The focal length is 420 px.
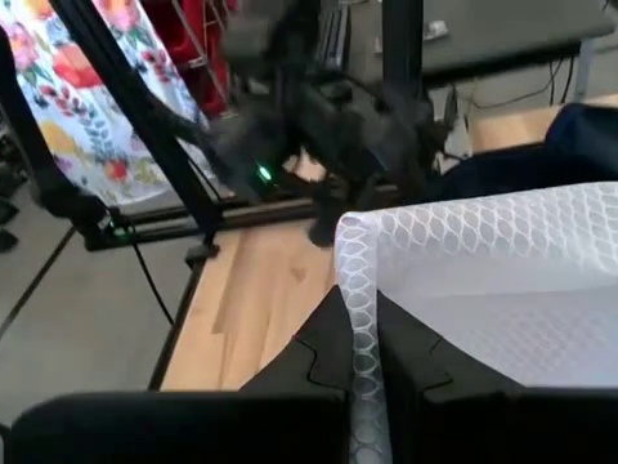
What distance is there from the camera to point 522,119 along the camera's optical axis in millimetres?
716

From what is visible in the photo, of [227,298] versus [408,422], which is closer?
[408,422]

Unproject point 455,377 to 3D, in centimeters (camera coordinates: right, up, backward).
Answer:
(2.1, -2.1, -6.0)

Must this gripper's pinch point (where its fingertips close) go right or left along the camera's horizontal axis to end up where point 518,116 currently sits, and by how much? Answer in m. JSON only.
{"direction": "right", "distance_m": 0.357}

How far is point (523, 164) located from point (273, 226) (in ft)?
1.303

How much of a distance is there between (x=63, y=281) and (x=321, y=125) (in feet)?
7.505

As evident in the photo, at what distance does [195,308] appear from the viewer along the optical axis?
0.638 metres

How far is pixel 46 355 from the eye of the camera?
1862 millimetres

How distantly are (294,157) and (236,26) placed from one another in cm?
12.4

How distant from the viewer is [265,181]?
0.379 metres

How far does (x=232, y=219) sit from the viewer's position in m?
0.733

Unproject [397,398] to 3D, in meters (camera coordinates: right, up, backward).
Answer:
(0.015, -0.028, -0.068)

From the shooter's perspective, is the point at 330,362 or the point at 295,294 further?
the point at 295,294

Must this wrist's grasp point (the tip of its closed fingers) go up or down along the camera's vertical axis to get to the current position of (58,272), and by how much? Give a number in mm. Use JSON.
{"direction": "down", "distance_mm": 203}

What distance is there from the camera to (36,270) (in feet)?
7.946

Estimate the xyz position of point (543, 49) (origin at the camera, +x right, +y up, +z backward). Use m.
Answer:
(0.434, 0.337, -0.755)

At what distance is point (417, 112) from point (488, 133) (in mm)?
371

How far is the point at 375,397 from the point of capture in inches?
3.17

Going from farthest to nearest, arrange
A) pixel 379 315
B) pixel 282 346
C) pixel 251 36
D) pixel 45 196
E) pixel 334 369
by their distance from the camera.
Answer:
pixel 45 196 > pixel 282 346 > pixel 251 36 > pixel 379 315 > pixel 334 369

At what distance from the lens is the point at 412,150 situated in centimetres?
39.9

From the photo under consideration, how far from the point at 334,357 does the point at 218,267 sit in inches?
25.27

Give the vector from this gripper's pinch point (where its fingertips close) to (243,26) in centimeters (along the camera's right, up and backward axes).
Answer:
(-6.8, 19.3, -24.5)

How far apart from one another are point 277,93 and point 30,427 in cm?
35.3

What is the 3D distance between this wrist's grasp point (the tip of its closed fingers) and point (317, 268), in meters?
0.512

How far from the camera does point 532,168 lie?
57.1cm

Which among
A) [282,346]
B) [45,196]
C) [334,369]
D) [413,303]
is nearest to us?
[334,369]

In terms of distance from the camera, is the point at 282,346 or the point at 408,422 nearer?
the point at 408,422
